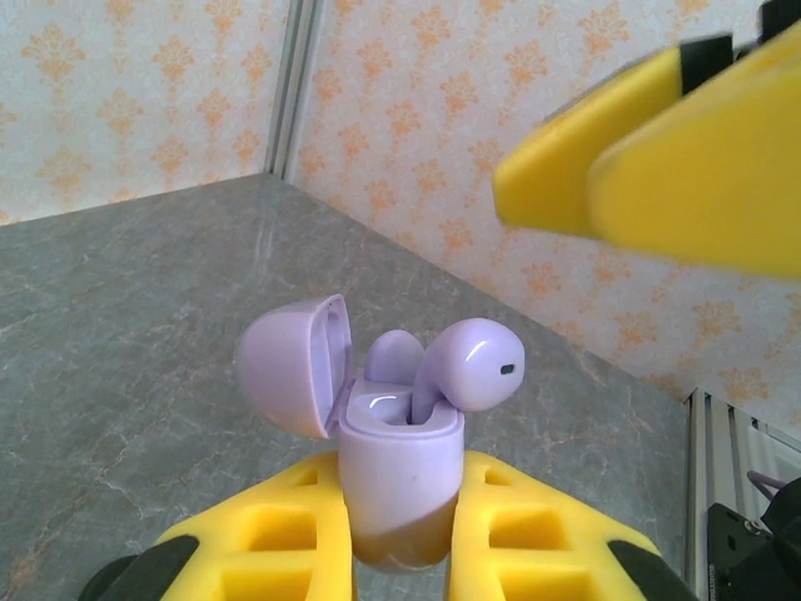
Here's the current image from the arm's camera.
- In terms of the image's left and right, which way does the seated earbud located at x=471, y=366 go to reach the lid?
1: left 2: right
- 1
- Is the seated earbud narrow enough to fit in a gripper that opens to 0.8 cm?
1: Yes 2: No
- 2
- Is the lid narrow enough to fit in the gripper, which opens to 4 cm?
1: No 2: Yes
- 2
